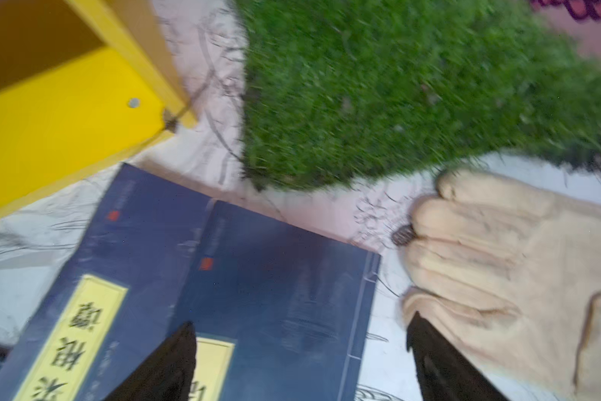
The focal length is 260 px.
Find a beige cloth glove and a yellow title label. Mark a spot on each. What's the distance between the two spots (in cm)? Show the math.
Beige cloth glove: at (544, 274), depth ≈ 18.8 cm
Yellow title label: at (51, 385), depth ≈ 16.7 cm
Difference across the image ≈ 34.8 cm
Depth difference = 18.8 - 16.7 = 2.1 cm
Straight-line distance = √(difference across the image² + depth difference²) = √(34.8² + 2.1²) = 34.9 cm
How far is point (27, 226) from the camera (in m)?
0.21
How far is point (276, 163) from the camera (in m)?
0.21
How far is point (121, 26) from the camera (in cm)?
13.6
